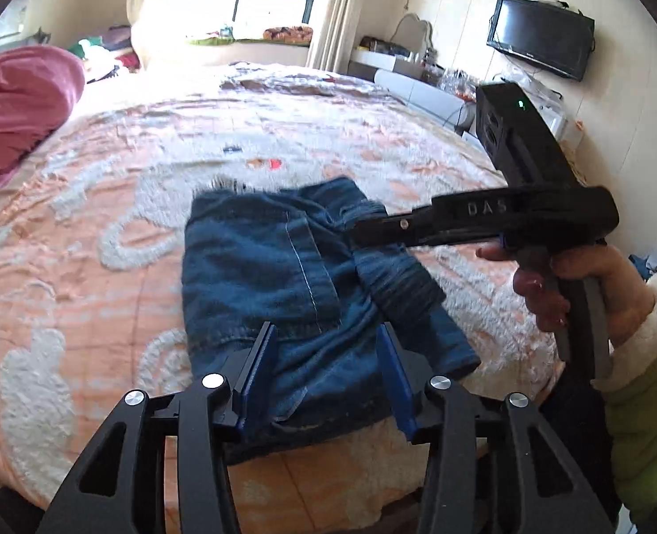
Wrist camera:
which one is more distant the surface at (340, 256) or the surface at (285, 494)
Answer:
surface at (340, 256)
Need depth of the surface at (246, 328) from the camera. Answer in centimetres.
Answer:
12.6
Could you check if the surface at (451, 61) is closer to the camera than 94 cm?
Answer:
no
